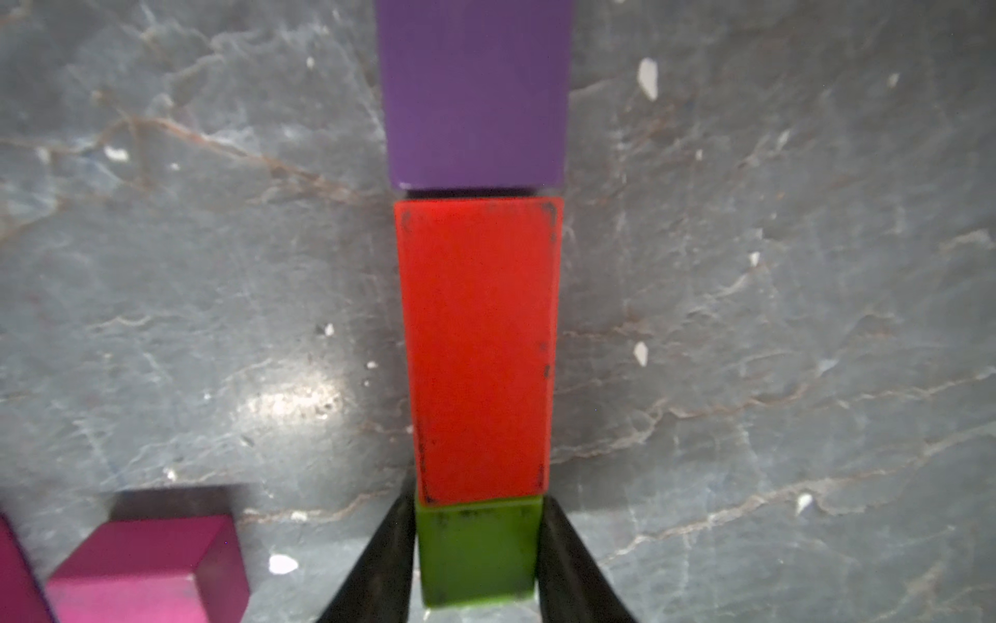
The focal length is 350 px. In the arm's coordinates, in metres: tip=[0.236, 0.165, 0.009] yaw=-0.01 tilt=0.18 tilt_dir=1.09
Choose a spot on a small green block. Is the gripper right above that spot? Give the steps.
Small green block: pixel (476, 550)
Going straight down, the gripper lands at: (482, 511)
Gap right in the image ~ -0.002 m
Gap up in the image ~ 0.004 m
Image right, in the arm's axes = (cos(yaw), sin(yaw)) = (cos(-0.01), sin(-0.01)) = (1.000, -0.010)
Image up, in the arm's axes = (-sin(yaw), cos(yaw)) = (0.010, 1.000)
Move = gap right * image right + gap up * image up = -0.002 * (1.000, -0.010) + 0.004 * (0.010, 1.000) = (-0.002, 0.004) m
Target = tip + move = (0.236, 0.165) + (-0.002, 0.004) = (0.234, 0.169) m
Distance to move = sqrt((-0.002)**2 + 0.004**2) = 0.004 m
Lined up (within 0.02 m)? 0.004 < 0.02, so yes
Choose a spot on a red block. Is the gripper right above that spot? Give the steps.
Red block: pixel (480, 350)
Going straight down, the gripper lands at: (482, 511)
Gap right in the image ~ -0.002 m
Gap up in the image ~ 0.051 m
Image right, in the arm's axes = (cos(yaw), sin(yaw)) = (cos(-0.01), sin(-0.01)) = (1.000, -0.010)
Image up, in the arm's axes = (-sin(yaw), cos(yaw)) = (0.010, 1.000)
Move = gap right * image right + gap up * image up = -0.002 * (1.000, -0.010) + 0.051 * (0.010, 1.000) = (-0.001, 0.051) m
Target = tip + move = (0.236, 0.165) + (-0.001, 0.051) = (0.235, 0.216) m
Distance to move = sqrt((-0.001)**2 + 0.051**2) = 0.051 m
Lined up (within 0.02 m)? 0.051 >= 0.02, so no
